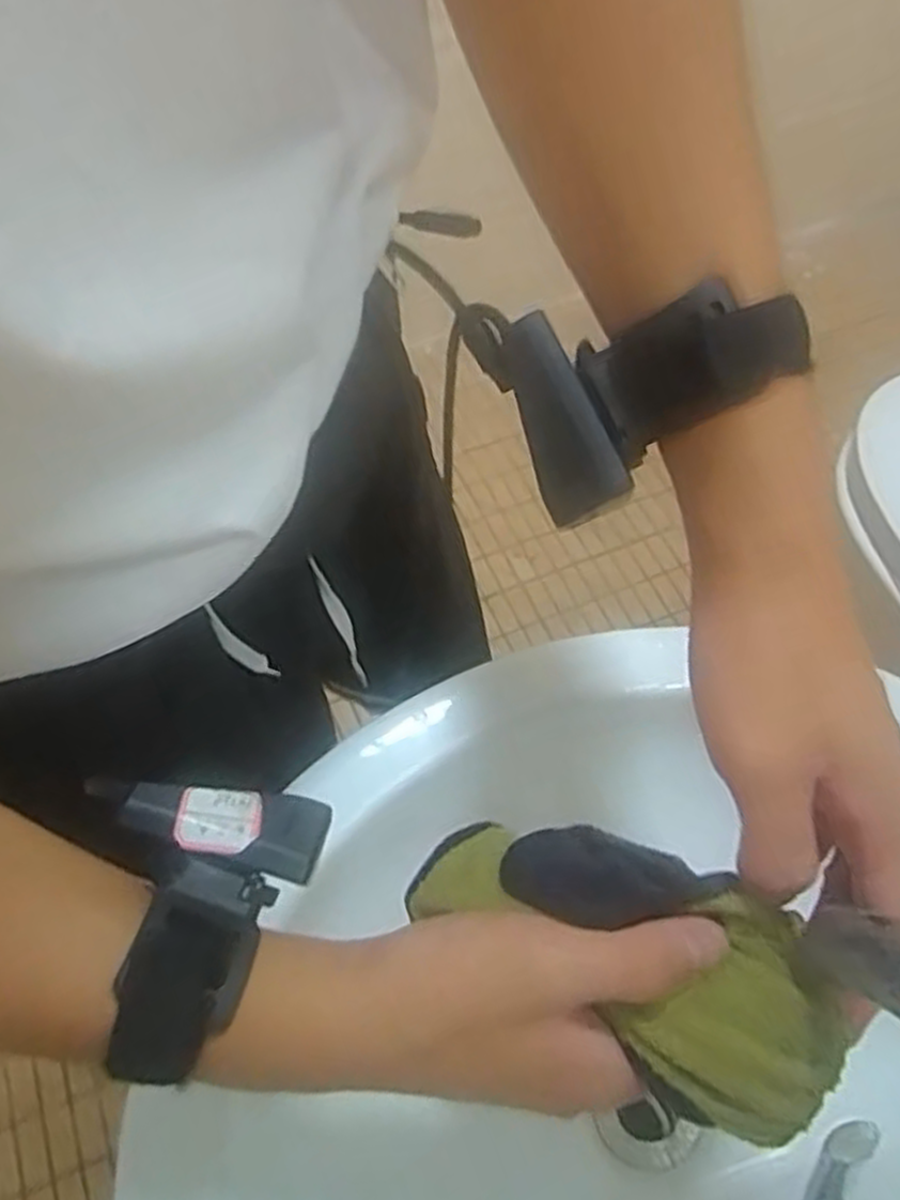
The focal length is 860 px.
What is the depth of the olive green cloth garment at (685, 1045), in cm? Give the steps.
Opposite edges: (450, 835), (821, 1109)
Actual span ≈ 16.9 cm
Span in the image = √((821 − 450)² + (1109 − 835)²) = 461 px
Depth = focal length × actual span ÷ span in the image = 860 × 16.9 ÷ 461 = 31.5 cm
